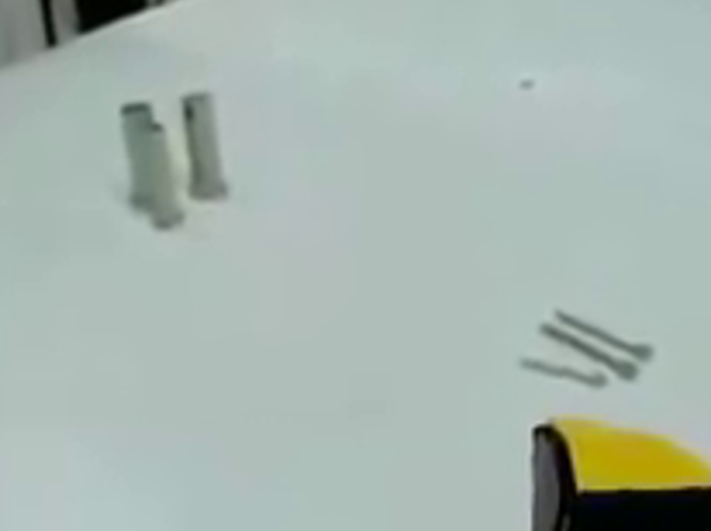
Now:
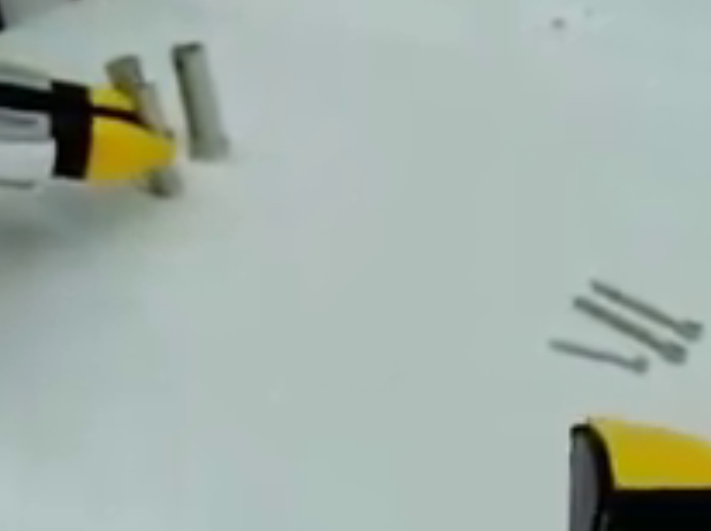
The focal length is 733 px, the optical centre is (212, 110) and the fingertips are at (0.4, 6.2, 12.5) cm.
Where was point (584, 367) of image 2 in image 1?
[548, 383]
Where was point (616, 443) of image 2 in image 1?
[578, 444]
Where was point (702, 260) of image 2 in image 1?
[657, 295]
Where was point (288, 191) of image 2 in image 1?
[275, 229]
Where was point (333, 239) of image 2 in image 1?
[322, 273]
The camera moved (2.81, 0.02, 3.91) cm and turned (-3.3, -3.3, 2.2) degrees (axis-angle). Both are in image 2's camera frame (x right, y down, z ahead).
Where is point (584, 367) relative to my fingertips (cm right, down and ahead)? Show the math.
Match in image 1: (548, 383)
Lens distortion: significant, but it mostly cancels in the depth
With the camera's turn undone = (548, 383) rotated by (3.3, 3.3, -2.2) degrees = (603, 329)
Shift in y = 329 − 367 = -38 px
Pixels from centre = 329 − 110 = 219 px
Depth = (focal length × move down − pixels from centre × move ahead) / shift = (733 × 0.02 − 219 × 3.91) / (-38) = (14.66 − 856.29) / (-38) = -841.63 / (-38) = 22.1 cm
Right of the camera ≈ 12.9 cm
Down from the camera ≈ 9.0 cm
Offset = (right, down, depth) − fingertips = (12.9, 9.0, 22.1) − (0.4, 6.2, 12.5) = (12.5, 2.8, 9.6) cm
Between the fingers? no
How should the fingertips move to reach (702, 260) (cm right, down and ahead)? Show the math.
Match in image 1: (657, 295)
Lens distortion: too large to triangulate
Depth by eye ≈ 25.7 cm
Right of the camera ≈ 20.8 cm
Down from the camera ≈ 6.4 cm
Offset = (right, down, depth) − fingertips = (20.8, 6.4, 25.7) − (0.4, 6.2, 12.5) = (20.4, 0.2, 13.2) cm
Between the fingers? no
